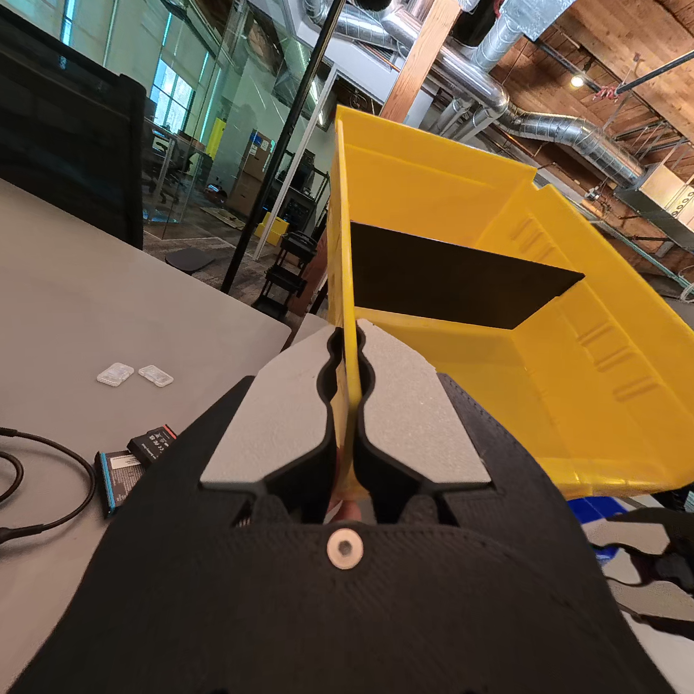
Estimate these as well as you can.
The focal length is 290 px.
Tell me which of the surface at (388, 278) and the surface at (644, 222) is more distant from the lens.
surface at (644, 222)
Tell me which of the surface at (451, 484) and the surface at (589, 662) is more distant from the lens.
surface at (451, 484)
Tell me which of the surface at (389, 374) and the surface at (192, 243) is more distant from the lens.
surface at (192, 243)
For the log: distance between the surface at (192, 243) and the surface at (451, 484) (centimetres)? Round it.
381
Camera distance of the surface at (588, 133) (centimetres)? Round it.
269
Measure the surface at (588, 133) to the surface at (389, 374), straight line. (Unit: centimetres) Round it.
394
